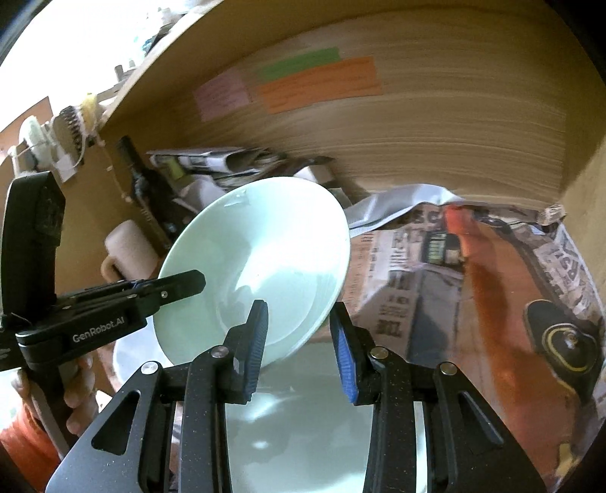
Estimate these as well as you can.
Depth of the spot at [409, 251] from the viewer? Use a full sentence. The spot at [409, 251] lies at roughly 0.29 metres from the camera.
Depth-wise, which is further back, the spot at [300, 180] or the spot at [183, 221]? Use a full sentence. Comparing the spot at [300, 180] with the spot at [183, 221], the object at greater depth is the spot at [183, 221].
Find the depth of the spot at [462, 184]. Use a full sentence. The picture puts the spot at [462, 184] at a depth of 0.29 metres.
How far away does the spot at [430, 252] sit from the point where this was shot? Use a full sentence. The spot at [430, 252] appears at a camera distance of 0.28 metres.
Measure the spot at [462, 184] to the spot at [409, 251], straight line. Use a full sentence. The actual distance between the spot at [462, 184] and the spot at [409, 251] is close to 0.15 metres.
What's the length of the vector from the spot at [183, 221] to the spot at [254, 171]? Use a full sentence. The distance of the spot at [183, 221] from the spot at [254, 171] is about 0.15 metres.
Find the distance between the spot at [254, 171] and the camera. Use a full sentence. Judging by eye, the spot at [254, 171] is 0.37 metres from the camera.
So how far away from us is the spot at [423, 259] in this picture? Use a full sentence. The camera's distance to the spot at [423, 259] comes out to 0.28 metres.
